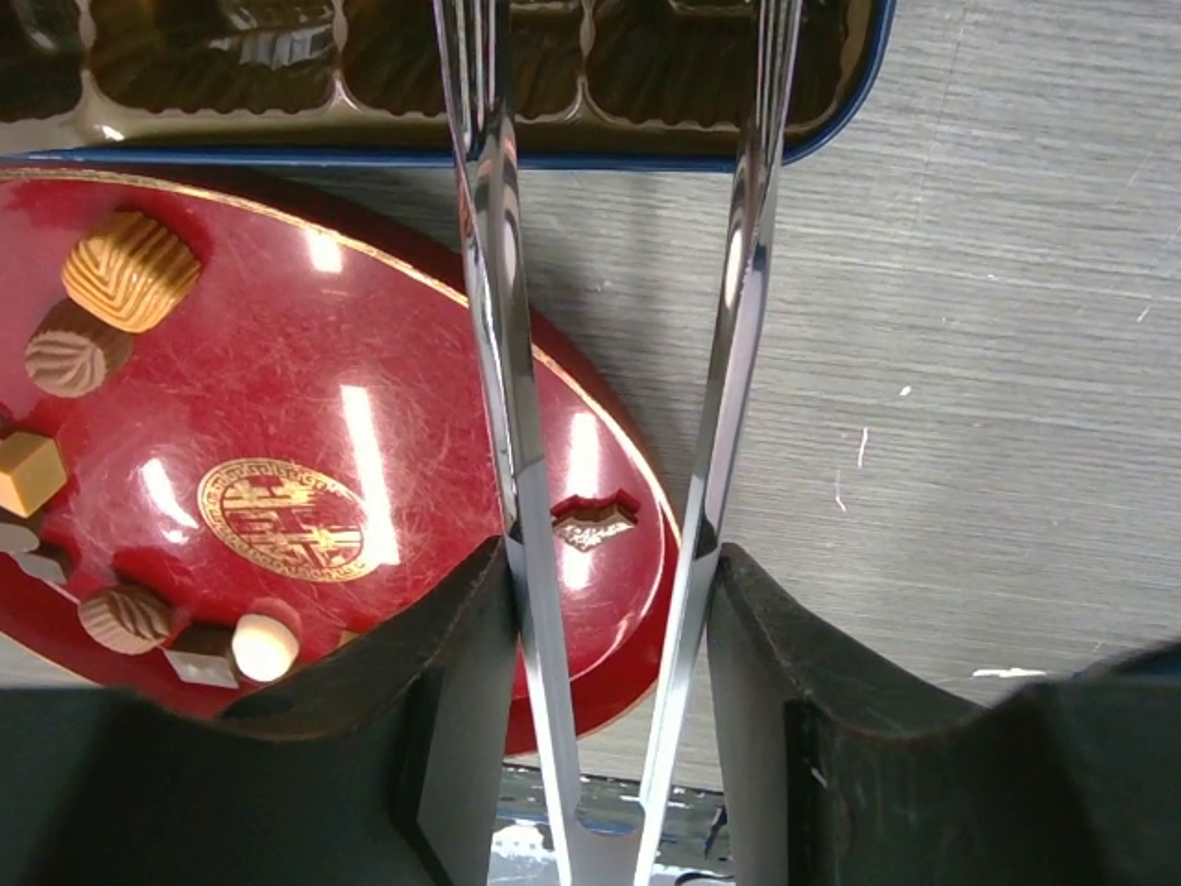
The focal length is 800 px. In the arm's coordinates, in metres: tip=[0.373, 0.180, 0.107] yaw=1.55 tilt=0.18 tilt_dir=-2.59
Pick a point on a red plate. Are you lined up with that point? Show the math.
Red plate: at (299, 379)
Where the gripper would land: (646, 290)
Offset right in the picture ~ -0.108 m
Offset up in the picture ~ -0.036 m
Picture right, in the arm's axes = (cos(yaw), sin(yaw)) = (cos(1.55), sin(1.55)) = (0.021, 1.000)
Picture up, in the arm's axes = (-sin(yaw), cos(yaw)) = (-1.000, 0.021)
Move = offset right * picture right + offset up * picture up = -0.108 * (0.021, 1.000) + (-0.036) * (-1.000, 0.021) = (0.034, -0.109) m
Target = tip + move = (0.373, 0.180) + (0.034, -0.109) = (0.407, 0.071) m
Distance to move = sqrt(0.034**2 + (-0.109)**2) = 0.114 m
Lined up (within 0.02 m)? 0.114 >= 0.02, so no
